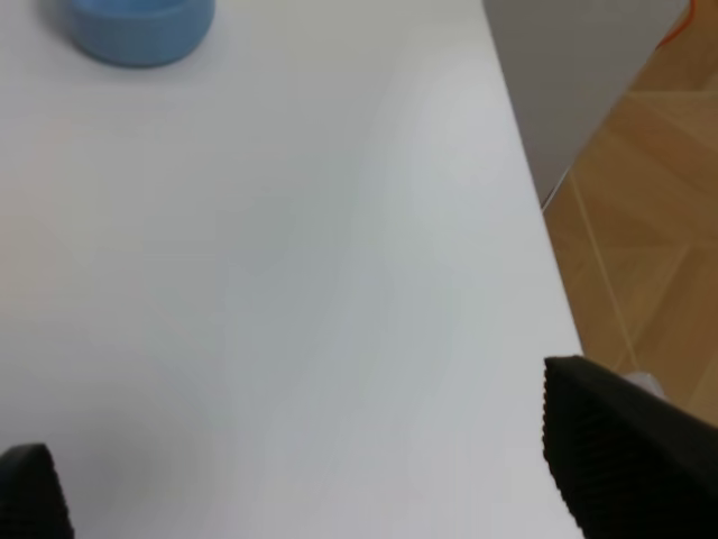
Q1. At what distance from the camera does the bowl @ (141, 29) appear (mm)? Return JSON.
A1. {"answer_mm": 425}

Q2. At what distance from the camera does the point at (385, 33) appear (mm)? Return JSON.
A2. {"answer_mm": 485}

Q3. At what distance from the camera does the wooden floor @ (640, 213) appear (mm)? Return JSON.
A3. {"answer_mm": 1417}

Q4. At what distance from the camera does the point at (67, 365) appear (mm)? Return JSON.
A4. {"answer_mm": 349}

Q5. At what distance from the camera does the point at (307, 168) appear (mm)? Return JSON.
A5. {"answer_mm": 420}

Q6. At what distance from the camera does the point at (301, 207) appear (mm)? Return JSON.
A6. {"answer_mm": 405}

